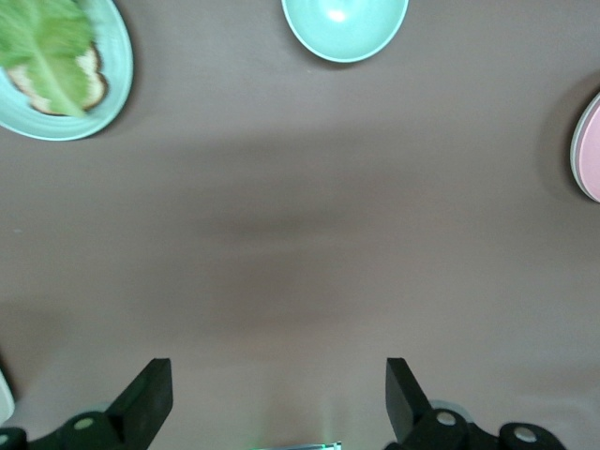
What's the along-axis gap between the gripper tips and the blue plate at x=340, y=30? 28.2 centimeters more.
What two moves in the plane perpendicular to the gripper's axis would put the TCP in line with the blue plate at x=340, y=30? It's 5.4 centimeters right and 27.0 centimeters up.
